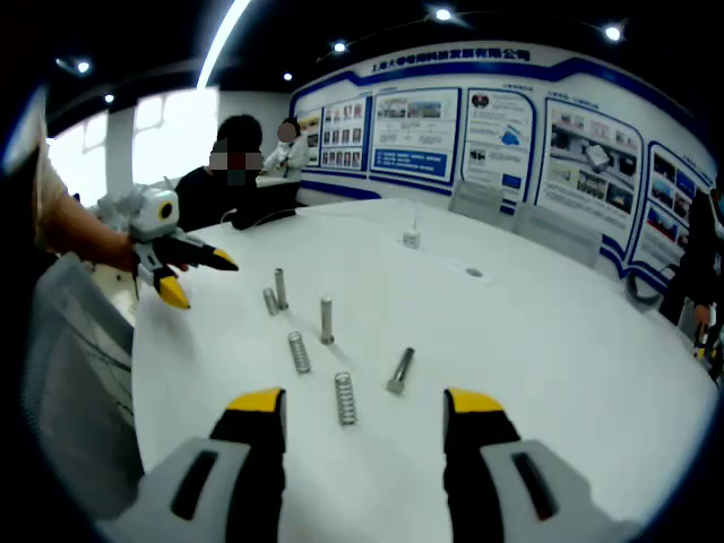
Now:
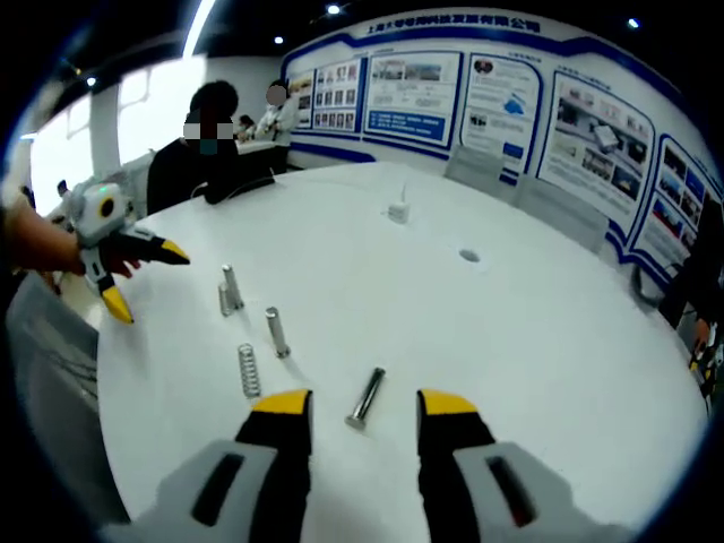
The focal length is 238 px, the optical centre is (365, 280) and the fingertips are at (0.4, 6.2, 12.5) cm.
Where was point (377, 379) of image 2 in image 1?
[409, 356]
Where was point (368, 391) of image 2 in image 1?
[404, 362]
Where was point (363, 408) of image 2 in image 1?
[403, 373]
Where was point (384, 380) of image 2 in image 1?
[413, 360]
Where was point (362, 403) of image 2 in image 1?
[402, 369]
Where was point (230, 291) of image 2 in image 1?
[277, 293]
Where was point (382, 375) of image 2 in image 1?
[413, 354]
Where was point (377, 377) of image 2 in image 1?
[409, 354]
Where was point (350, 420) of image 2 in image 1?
[390, 383]
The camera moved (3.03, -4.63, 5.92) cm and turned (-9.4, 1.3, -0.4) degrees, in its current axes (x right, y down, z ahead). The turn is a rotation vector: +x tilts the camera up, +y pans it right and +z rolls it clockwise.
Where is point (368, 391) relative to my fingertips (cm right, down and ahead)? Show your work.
In image 1: (404, 362)
Lens distortion: small
With the camera's turn undone = (404, 362) rotated by (9.4, -1.3, 0.4) degrees = (397, 320)
Parallax in y = 320 − 391 = -71 px
Pixels from centre = 320 − 280 = 40 px
Depth = (focal length × move down − pixels from centre × move ahead) ÷ parallax = (238 × (-4.63) − 40 × 5.92) ÷ (-71) = (-1101.94 − 236.8) ÷ (-71) = -1338.74 ÷ (-71) = 18.9 cm
Right of the camera ≈ 0.2 cm
Down from the camera ≈ 9.6 cm
From the fingertips = (right, down, depth) − fingertips = (0.2, 9.6, 18.9) − (0.4, 6.2, 12.5) = (-0.2, 3.4, 6.4) cm
Between the fingers? no
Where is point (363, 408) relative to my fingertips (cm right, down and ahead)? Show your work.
In image 1: (403, 373)
Lens distortion: too large to triangulate
Depth by eye ≈ 17.0 cm
Right of the camera ≈ -0.2 cm
Down from the camera ≈ 10.2 cm
From the fingertips = (right, down, depth) − fingertips = (-0.2, 10.2, 17.0) − (0.4, 6.2, 12.5) = (-0.6, 4.0, 4.5) cm
Between the fingers? no
